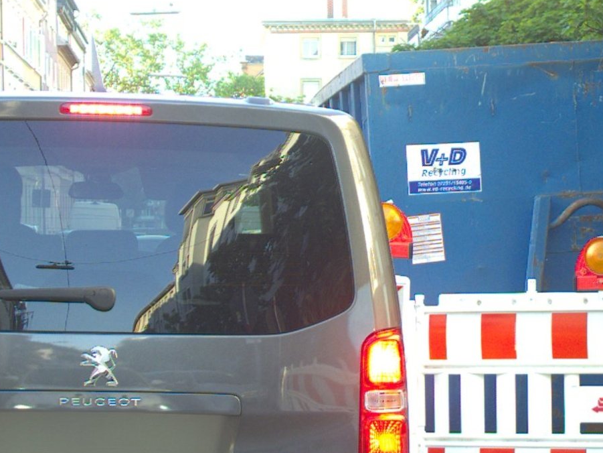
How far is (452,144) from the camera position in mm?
13788

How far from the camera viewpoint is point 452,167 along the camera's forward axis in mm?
13807

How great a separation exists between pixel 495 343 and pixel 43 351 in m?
6.47

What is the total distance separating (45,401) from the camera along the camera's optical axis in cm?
629

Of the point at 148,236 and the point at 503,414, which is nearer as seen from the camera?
the point at 148,236

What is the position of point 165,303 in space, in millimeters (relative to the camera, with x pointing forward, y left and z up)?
(6384, 379, -214)

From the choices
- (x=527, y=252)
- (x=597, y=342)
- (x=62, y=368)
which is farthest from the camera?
(x=527, y=252)

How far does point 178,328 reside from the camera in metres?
6.27

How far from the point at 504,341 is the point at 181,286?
6307 millimetres

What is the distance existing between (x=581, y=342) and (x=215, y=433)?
20.7 ft

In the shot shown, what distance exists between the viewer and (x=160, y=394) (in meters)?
6.30

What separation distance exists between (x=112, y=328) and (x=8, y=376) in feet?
1.03

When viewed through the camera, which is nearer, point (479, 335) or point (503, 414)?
point (479, 335)

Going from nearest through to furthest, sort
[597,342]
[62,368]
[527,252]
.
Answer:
[62,368] → [597,342] → [527,252]

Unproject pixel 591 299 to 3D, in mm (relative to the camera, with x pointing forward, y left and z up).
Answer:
(13908, -1762, -440)

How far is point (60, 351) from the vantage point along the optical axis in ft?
20.6

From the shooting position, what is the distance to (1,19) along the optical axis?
7413 centimetres

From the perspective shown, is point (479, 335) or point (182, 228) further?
point (479, 335)

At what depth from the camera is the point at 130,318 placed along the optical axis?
251 inches

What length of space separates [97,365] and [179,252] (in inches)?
15.0

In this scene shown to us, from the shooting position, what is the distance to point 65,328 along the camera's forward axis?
6.39 metres

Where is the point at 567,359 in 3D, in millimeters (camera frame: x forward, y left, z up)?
(12402, -1441, -713)

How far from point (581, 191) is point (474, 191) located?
65cm
